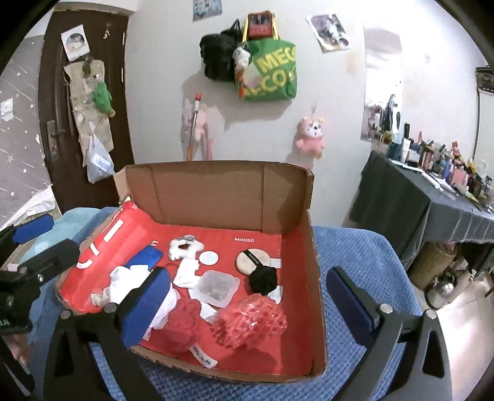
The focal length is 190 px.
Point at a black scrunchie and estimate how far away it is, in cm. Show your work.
Location: (264, 279)
Opposite edges: (248, 281), (277, 280)
Apparent span = √((277 − 248)² + (281 − 280)²) = 29 px
Physical span ≈ 3.8 cm
Depth = focal length × physical span / apparent span = 190 × 3.8 / 29 = 24.9 cm
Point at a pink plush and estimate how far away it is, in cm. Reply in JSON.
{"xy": [310, 135], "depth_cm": 98.0}
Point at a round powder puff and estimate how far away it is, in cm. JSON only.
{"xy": [253, 259], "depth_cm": 29.1}
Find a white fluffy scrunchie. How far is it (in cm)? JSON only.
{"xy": [185, 245], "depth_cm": 31.1}
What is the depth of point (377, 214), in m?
0.905
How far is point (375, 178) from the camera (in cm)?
95.0
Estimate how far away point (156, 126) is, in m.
1.205
